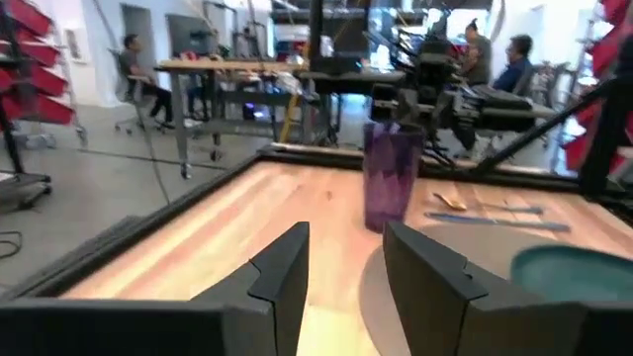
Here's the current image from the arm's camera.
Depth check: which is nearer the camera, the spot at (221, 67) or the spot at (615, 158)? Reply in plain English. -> I'd say the spot at (615, 158).
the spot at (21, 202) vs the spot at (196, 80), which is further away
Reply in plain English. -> It would be the spot at (196, 80).
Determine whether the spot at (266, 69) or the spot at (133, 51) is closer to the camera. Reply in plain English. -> The spot at (266, 69).
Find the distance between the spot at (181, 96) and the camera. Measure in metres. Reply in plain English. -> 2.87 metres from the camera.
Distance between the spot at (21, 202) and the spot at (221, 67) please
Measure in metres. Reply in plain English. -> The distance is about 1.75 metres.
